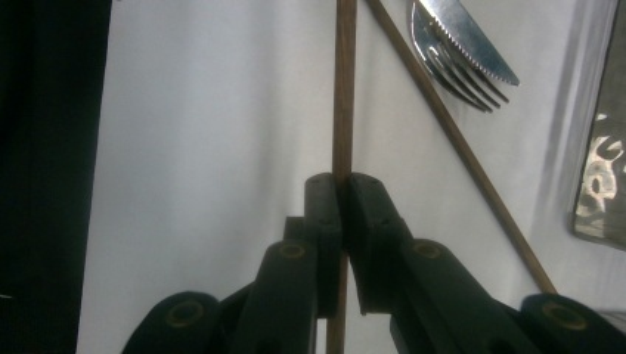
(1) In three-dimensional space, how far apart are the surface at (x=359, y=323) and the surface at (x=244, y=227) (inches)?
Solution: 3.1 in
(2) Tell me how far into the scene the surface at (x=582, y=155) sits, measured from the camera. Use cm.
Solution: 18.2 cm
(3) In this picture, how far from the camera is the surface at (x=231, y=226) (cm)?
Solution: 14.5 cm
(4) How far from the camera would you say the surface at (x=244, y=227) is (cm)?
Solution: 14.6 cm
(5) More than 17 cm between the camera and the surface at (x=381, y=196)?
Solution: Nope
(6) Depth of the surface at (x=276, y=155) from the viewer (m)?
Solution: 0.146 m
